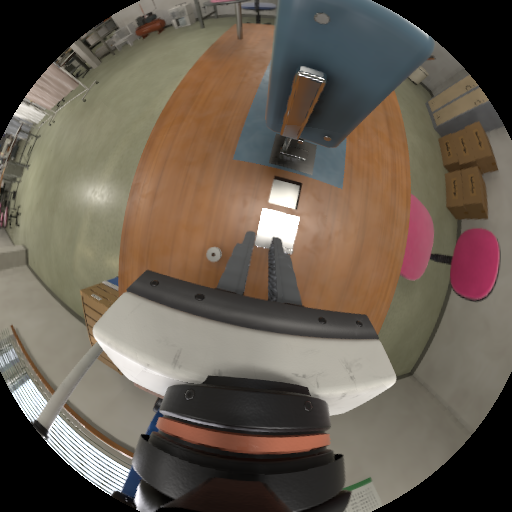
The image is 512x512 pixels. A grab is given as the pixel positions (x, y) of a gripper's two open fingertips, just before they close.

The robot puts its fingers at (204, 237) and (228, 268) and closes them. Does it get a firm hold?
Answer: Yes

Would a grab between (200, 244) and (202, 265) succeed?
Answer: No

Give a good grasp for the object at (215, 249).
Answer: [[201, 252], [228, 254]]

